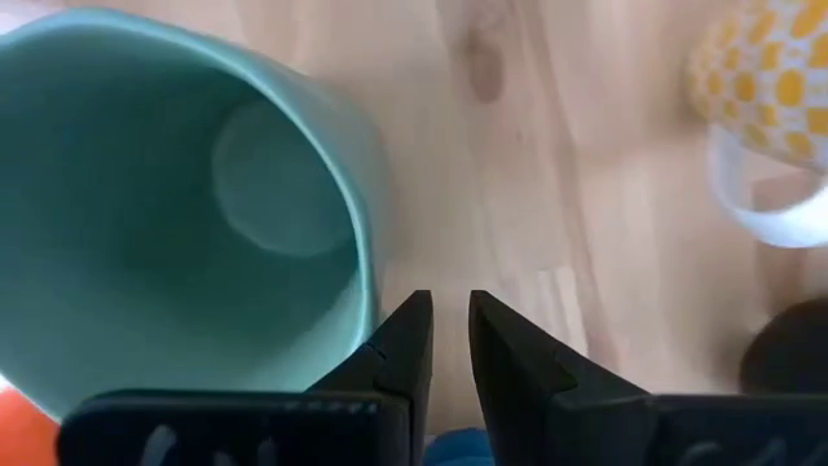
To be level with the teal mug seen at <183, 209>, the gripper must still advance 7.8cm.
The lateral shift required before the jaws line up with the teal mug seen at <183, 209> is 11.3cm left.
